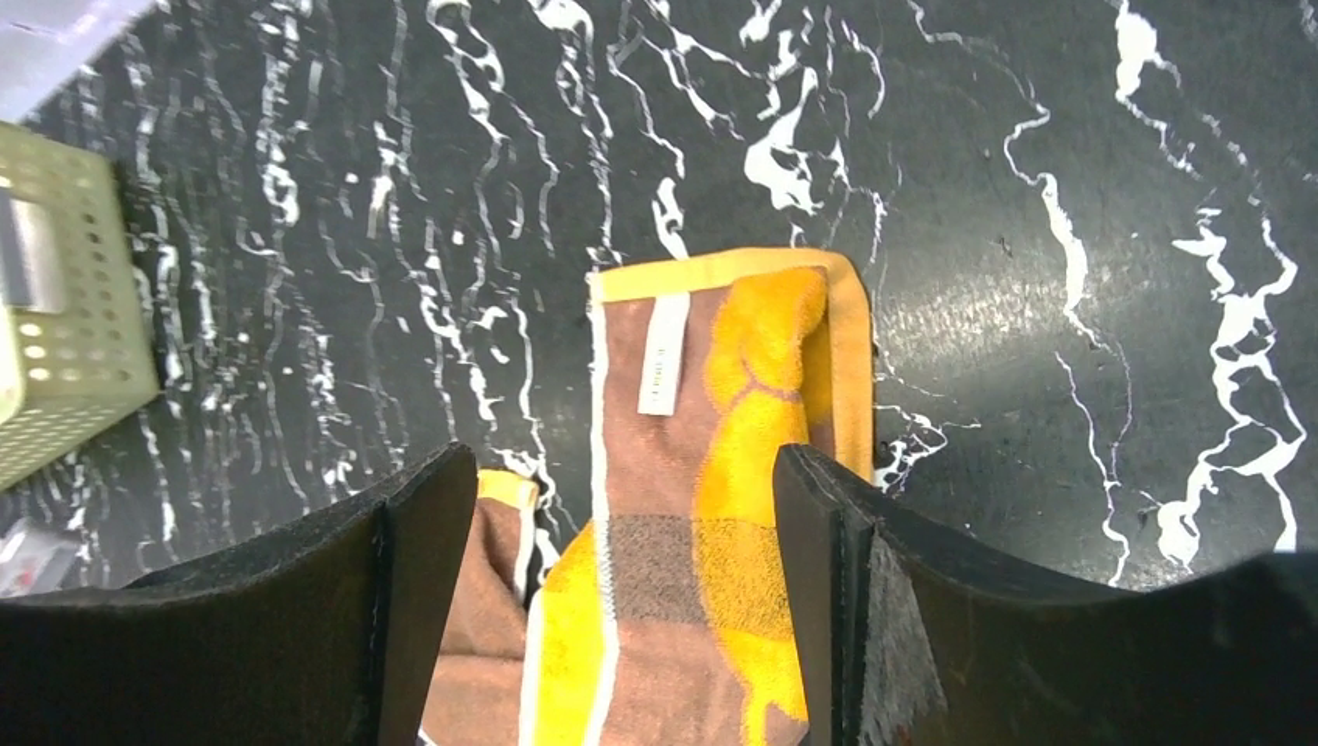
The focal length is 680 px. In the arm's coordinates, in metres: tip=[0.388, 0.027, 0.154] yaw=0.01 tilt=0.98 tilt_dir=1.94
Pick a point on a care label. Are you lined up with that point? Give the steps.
Care label: pixel (661, 369)
Where the gripper would land if it went straight down: (795, 426)
Offset right in the image ≈ -0.055 m
Offset up in the image ≈ 0.024 m
Image right, in the arm's axes = (cos(yaw), sin(yaw)) = (cos(0.01), sin(0.01)) = (1.000, 0.010)
Image up, in the arm's axes = (-sin(yaw), cos(yaw)) = (-0.010, 1.000)
Move = offset right × image right + offset up × image up = -0.055 × (1.000, 0.010) + 0.024 × (-0.010, 1.000) = (-0.055, 0.023) m
Goal = tip + move = (0.388, 0.027) + (-0.055, 0.023) = (0.333, 0.050) m
Distance to move = √((-0.055)² + 0.023²) = 0.060 m
Lined up (within 0.02 m)? 0.060 ≥ 0.02, so no
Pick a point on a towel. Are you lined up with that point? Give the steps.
Towel: pixel (647, 656)
Where the gripper would land if it went straight down: (795, 426)
Offset right in the image ≈ -0.063 m
Offset up in the image ≈ -0.101 m
Image right, in the arm's axes = (cos(yaw), sin(yaw)) = (cos(0.01), sin(0.01)) = (1.000, 0.010)
Image up, in the arm's axes = (-sin(yaw), cos(yaw)) = (-0.010, 1.000)
Move = offset right × image right + offset up × image up = -0.063 × (1.000, 0.010) + (-0.101) × (-0.010, 1.000) = (-0.062, -0.102) m
Goal = tip + move = (0.388, 0.027) + (-0.062, -0.102) = (0.326, -0.075) m
Distance to move = √((-0.062)² + (-0.102)²) = 0.119 m
Lined up (within 0.02 m)? 0.119 ≥ 0.02, so no
